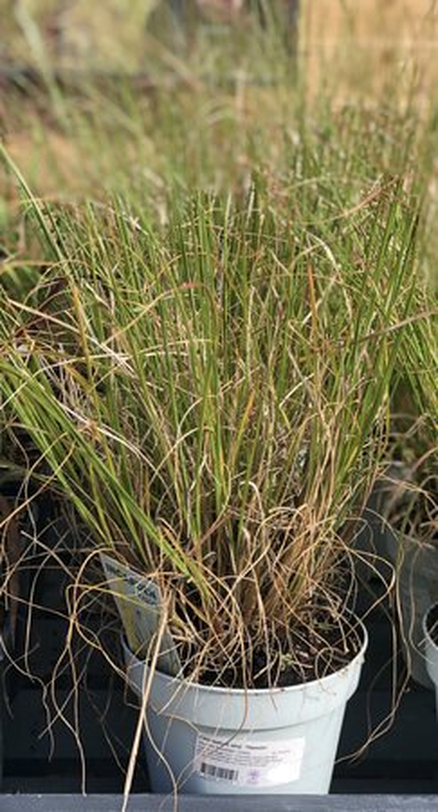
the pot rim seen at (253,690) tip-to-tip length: 0.2m
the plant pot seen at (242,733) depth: 1.4m
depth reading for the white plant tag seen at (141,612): 1.4m
